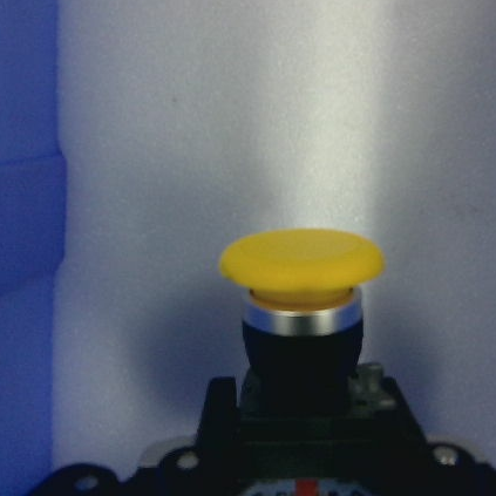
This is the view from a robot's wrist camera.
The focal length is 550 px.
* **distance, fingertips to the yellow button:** 50 mm.
